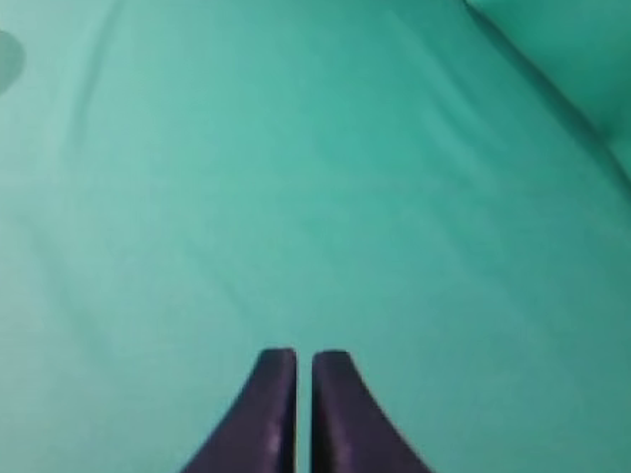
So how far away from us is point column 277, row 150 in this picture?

Roughly 42 cm from the viewpoint.

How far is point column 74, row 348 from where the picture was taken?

Somewhere near 30 cm.

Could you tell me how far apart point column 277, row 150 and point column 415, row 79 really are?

Just about 14 cm.

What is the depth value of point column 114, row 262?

It's roughly 34 cm from the lens.

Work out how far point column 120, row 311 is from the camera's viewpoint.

About 31 cm from the camera.

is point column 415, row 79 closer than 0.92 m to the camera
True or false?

true

